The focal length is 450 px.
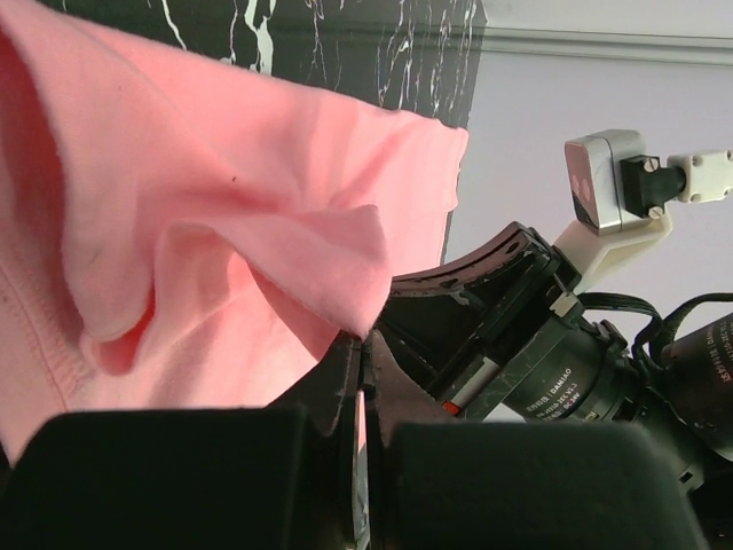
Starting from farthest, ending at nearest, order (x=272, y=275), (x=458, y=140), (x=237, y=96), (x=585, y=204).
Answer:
(x=458, y=140), (x=585, y=204), (x=237, y=96), (x=272, y=275)

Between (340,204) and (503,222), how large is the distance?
53.3 cm

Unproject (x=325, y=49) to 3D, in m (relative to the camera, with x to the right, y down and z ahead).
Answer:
(-0.022, -0.117, 0.226)

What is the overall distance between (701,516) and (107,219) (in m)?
0.276

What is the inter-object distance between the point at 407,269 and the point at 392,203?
134mm

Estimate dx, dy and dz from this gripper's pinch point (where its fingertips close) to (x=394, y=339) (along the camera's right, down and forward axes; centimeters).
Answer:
(1.5, 1.1, 7.8)

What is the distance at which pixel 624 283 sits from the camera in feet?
2.338

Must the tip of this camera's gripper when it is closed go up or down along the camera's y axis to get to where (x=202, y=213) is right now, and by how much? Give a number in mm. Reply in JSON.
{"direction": "up", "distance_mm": 42}

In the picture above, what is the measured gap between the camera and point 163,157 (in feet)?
0.428

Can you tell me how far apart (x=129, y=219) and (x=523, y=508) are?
0.129 metres

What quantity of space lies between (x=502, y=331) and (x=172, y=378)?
14.1 centimetres

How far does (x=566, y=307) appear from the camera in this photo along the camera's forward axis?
184mm

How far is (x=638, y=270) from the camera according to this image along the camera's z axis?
70.3cm

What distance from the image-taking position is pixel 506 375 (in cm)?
19.9

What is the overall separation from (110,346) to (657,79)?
0.776 m

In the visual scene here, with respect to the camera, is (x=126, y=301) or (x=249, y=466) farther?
(x=126, y=301)

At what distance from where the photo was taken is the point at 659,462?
1.28 inches

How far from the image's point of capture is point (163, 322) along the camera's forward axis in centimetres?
14.7

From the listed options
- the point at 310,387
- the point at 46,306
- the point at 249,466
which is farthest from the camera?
the point at 46,306

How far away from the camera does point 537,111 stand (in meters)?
0.703

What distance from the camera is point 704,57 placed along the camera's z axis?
61.1 cm

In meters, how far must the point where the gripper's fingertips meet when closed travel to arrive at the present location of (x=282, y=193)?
0.089

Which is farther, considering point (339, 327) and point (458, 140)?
point (458, 140)

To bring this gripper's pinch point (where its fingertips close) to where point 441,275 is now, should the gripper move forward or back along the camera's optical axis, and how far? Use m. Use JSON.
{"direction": "forward", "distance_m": 0.076}

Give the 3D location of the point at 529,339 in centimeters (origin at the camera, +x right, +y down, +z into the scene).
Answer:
(7.0, 2.6, 19.4)

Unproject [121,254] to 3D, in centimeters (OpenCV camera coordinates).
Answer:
(-7.1, -0.7, 12.7)

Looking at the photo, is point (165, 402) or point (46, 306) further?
point (165, 402)
